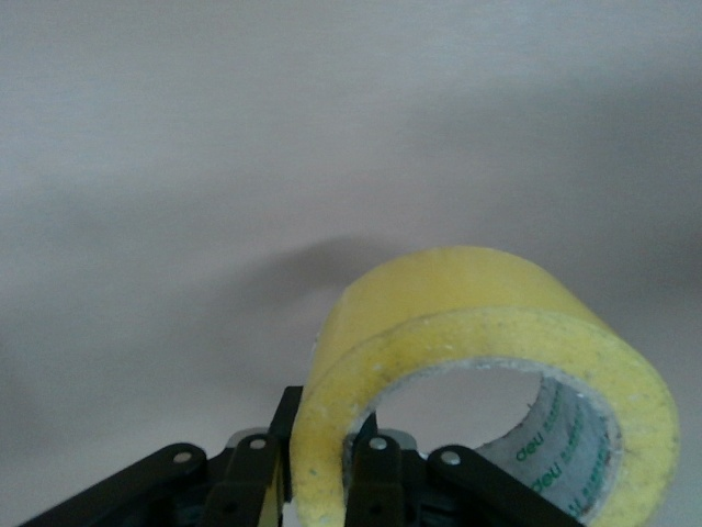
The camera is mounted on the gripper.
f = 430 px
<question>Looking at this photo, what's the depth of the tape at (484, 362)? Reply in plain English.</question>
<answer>Its depth is about 11.9 cm.</answer>
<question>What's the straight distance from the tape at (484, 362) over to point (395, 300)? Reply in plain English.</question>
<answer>3.1 cm</answer>
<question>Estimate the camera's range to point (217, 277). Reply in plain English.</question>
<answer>About 24.4 cm from the camera.</answer>
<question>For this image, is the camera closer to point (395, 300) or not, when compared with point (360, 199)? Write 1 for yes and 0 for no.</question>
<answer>1</answer>
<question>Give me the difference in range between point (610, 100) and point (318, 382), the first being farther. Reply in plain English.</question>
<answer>About 11.2 cm.</answer>
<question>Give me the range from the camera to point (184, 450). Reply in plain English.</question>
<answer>11.1 cm or so.</answer>
